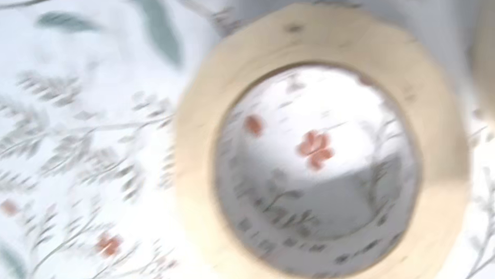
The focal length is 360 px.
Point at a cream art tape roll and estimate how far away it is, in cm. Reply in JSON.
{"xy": [322, 154], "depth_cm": 17.3}
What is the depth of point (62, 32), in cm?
18.2
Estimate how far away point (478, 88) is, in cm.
15.5
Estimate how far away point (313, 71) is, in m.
0.166
